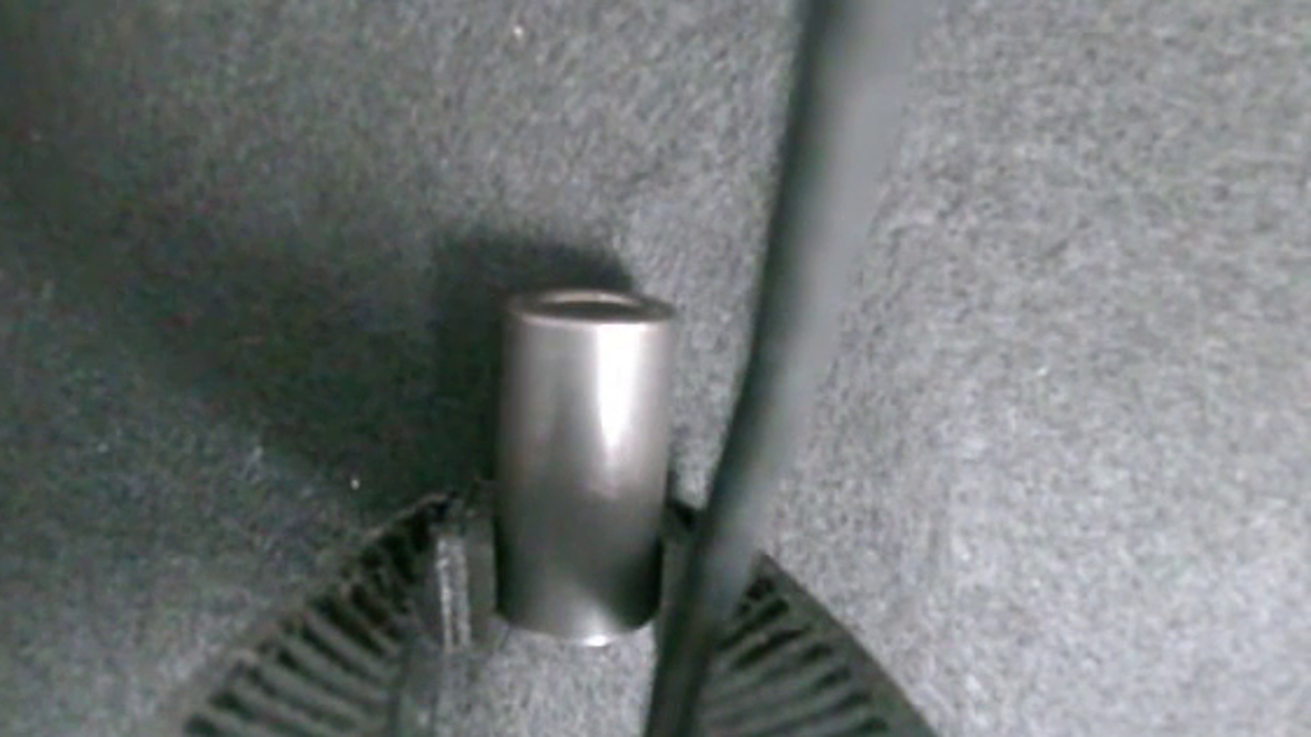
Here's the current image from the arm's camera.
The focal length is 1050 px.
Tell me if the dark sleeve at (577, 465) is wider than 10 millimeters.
yes

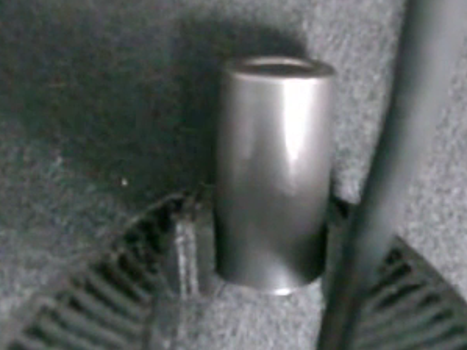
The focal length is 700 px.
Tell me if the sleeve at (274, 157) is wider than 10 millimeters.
yes

